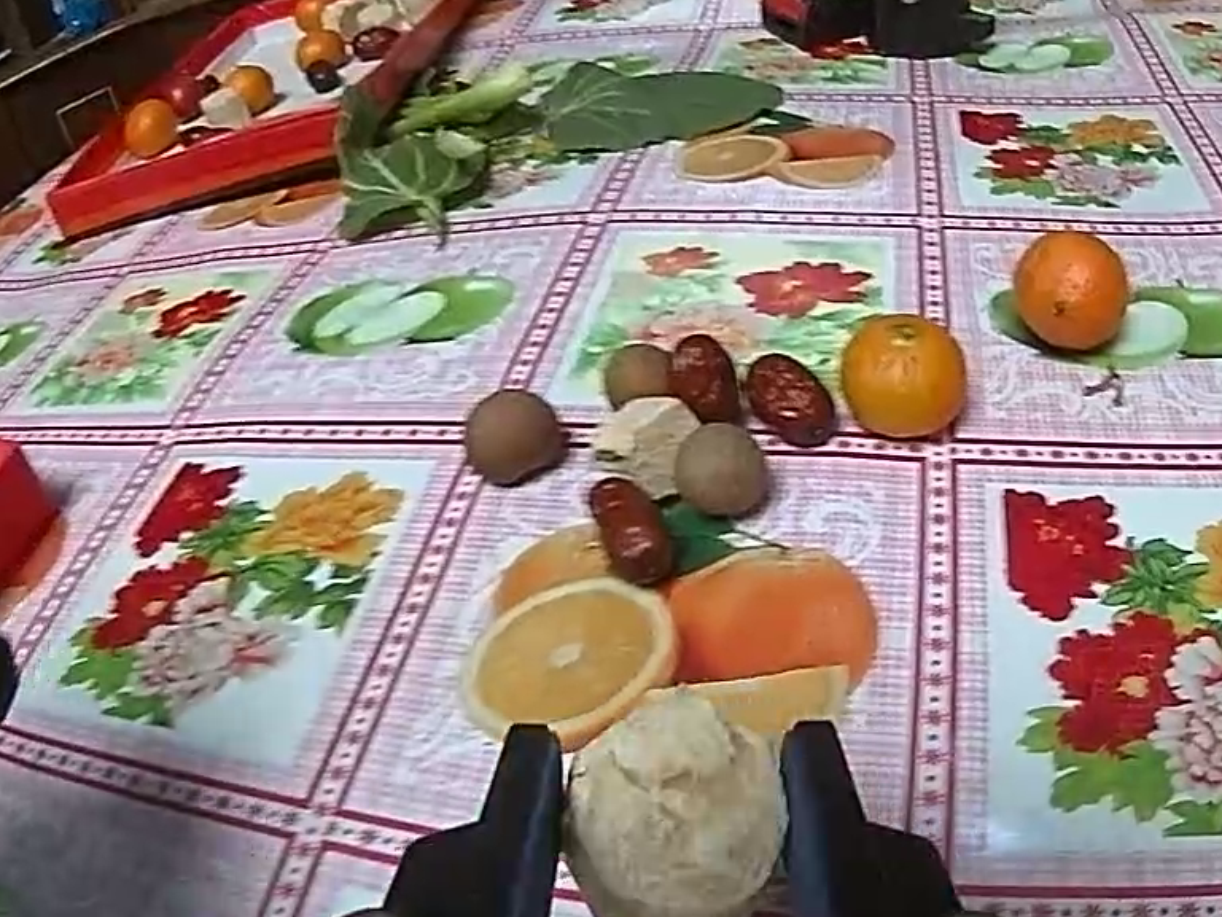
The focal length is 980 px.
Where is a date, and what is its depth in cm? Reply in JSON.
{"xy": [635, 532], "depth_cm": 22.0}
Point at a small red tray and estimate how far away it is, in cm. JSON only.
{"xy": [96, 195], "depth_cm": 44.0}
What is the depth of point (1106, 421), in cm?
24.2
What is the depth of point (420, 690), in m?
0.21
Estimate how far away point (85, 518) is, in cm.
27.8
